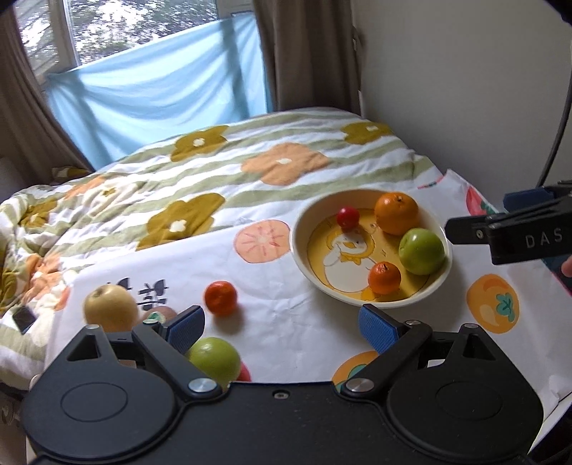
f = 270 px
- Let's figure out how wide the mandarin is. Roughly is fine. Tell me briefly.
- About 38 millimetres.
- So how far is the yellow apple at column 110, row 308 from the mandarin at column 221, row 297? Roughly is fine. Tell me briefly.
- About 133 millimetres apart.
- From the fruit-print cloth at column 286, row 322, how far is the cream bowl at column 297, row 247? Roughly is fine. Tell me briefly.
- Approximately 88 millimetres.
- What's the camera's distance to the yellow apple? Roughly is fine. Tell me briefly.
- 252 millimetres from the camera.
